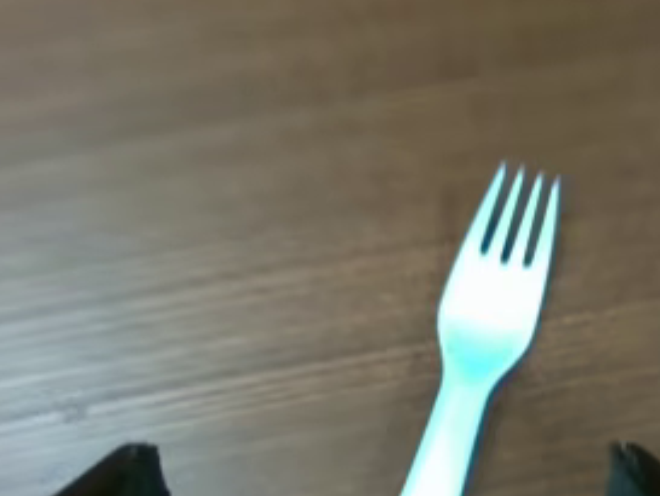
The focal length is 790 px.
**Question:** Check whether the distance from the camera to pixel (x=417, y=303) is below 9.1 centimeters. Yes or no?
**Answer:** No

**Question:** Depth estimate for pixel (x=64, y=180), please. Use cm. Number only.
**Answer:** 23.8

**Question:** From this vantage point, how far off is pixel (x=501, y=395) in cm? Number only.
**Answer:** 21.1

